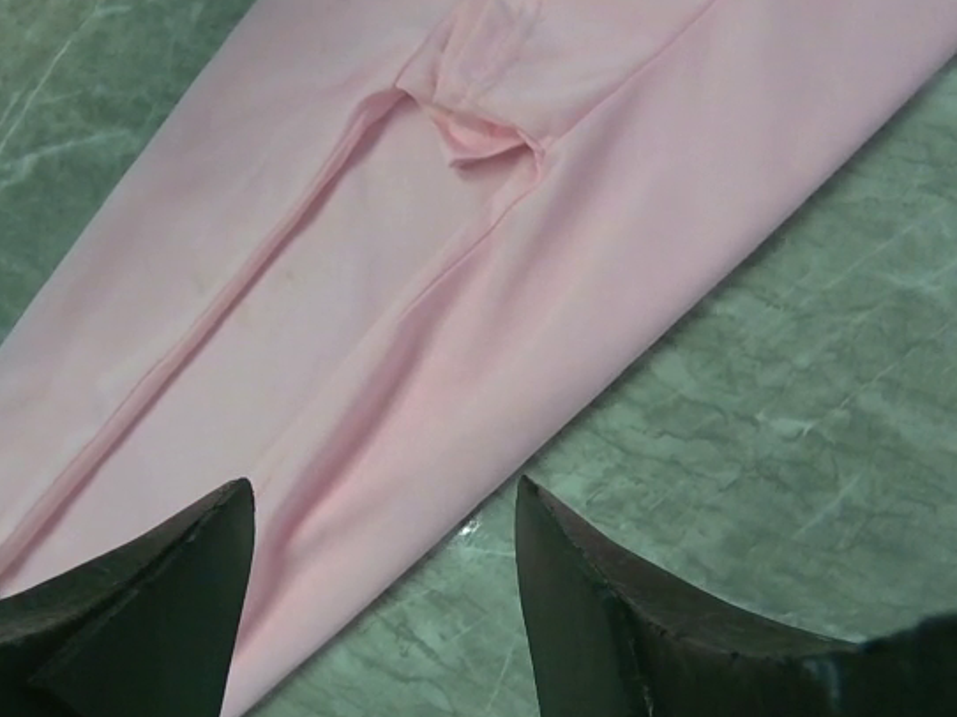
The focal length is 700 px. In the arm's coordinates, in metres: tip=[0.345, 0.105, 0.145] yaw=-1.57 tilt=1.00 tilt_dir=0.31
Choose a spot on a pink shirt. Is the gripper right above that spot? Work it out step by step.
Pink shirt: pixel (421, 212)
Spot straight below the gripper: (545, 476)
Gap right in the image ~ -0.051 m
Gap up in the image ~ 0.110 m
Image right, in the arm's axes = (cos(yaw), sin(yaw)) = (cos(-1.57), sin(-1.57)) = (0.001, -1.000)
Image up, in the arm's axes = (-sin(yaw), cos(yaw)) = (1.000, 0.001)
Move = gap right * image right + gap up * image up = -0.051 * (0.001, -1.000) + 0.110 * (1.000, 0.001) = (0.110, 0.051) m
Target = tip + move = (0.345, 0.105) + (0.110, 0.051) = (0.455, 0.156) m
Length of the move = sqrt(0.110**2 + 0.051**2) = 0.121 m
Lined up (within 0.02 m)? 0.121 >= 0.02, so no
